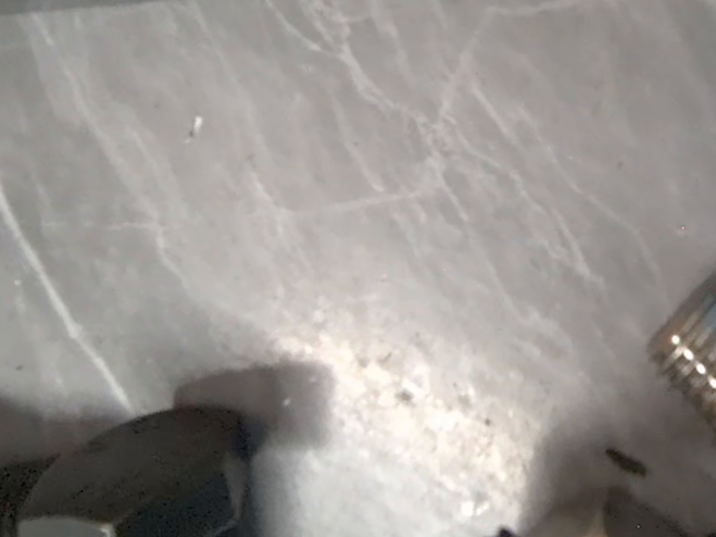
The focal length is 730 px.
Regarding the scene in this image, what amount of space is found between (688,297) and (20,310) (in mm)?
108

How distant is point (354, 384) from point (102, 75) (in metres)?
0.058

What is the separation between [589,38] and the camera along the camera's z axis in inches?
3.47

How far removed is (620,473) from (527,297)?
0.026 metres

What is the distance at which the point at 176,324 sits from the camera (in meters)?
0.130

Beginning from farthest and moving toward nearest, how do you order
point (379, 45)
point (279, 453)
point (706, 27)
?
1. point (279, 453)
2. point (379, 45)
3. point (706, 27)

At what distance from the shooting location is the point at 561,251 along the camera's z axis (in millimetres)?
96

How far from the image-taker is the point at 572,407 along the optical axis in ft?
0.328

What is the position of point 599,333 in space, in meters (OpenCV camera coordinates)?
(0.032, 0.009, 0.096)

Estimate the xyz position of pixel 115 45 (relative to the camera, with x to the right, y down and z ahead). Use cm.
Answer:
(-3.4, -3.2, 12.5)

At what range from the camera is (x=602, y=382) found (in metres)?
0.097

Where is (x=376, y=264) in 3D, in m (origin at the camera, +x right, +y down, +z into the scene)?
(0.003, -0.001, 0.111)

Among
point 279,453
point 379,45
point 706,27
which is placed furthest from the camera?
point 279,453

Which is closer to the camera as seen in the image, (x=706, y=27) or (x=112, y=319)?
(x=706, y=27)

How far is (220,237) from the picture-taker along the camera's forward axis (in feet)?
0.403

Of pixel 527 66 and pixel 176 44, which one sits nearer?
pixel 527 66

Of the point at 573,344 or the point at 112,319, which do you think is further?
the point at 112,319

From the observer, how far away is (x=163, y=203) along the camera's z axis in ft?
0.415

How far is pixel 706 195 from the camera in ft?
0.278

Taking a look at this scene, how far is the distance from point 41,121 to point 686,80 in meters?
0.101

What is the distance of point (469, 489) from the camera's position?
0.111 metres

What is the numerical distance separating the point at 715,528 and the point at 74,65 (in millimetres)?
114
